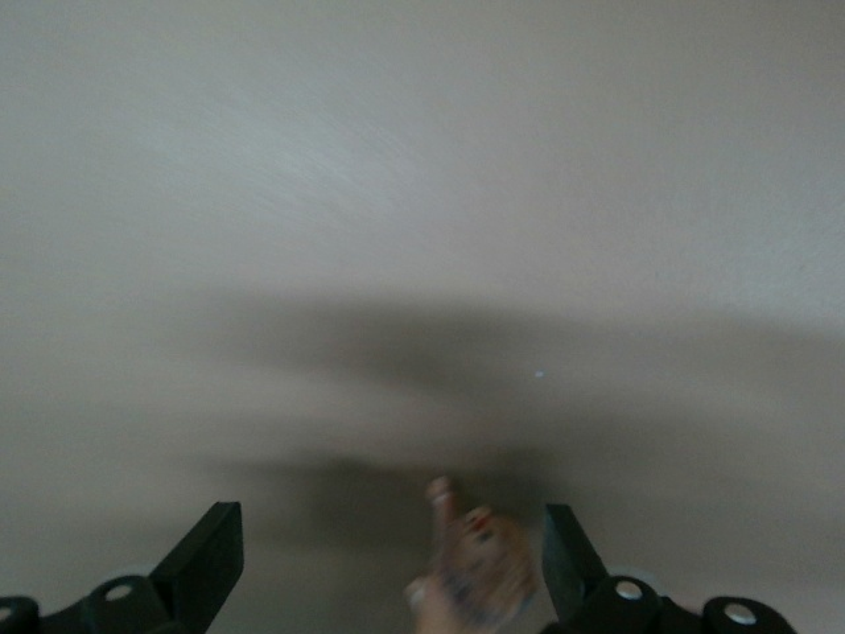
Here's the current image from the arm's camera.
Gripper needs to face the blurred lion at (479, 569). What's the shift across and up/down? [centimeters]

2.9 cm to the right and 2.6 cm down.

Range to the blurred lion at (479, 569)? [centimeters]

17.9 cm.

